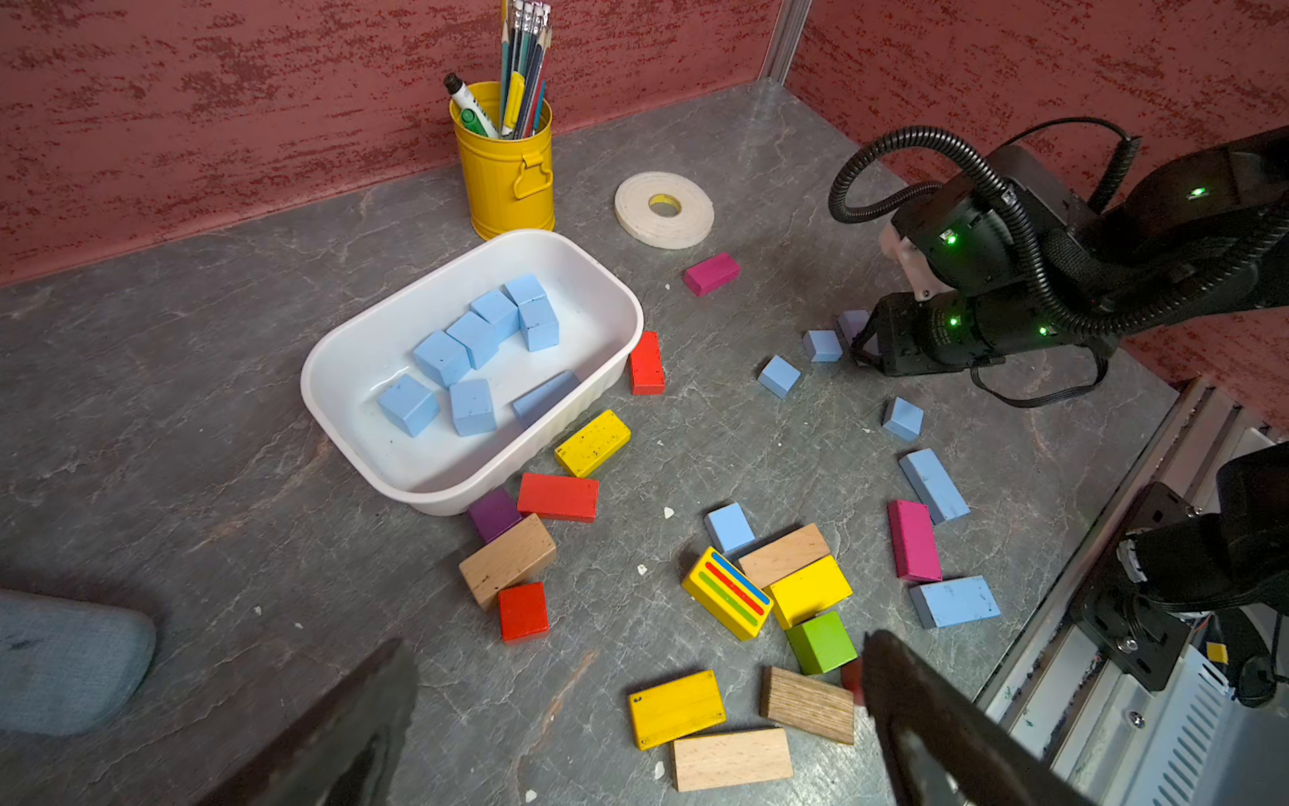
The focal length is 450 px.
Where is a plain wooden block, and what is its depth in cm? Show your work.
Location: (727, 759)
Opposite edges: (673, 766), (789, 751)
Size in pixels = sqrt((789 - 673)^2 + (766 - 751)^2) = 117 px
Actual size ≈ 7.6 cm
Distance = focal length * actual size / size in pixels = 450 * 7.6 / 117 = 29.2 cm
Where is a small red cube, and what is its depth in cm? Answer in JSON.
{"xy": [521, 602], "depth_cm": 29.7}
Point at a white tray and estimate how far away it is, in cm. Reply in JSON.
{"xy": [436, 471], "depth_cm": 36.0}
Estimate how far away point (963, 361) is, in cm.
36.2
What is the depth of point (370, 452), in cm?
35.4
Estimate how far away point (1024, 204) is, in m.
0.260
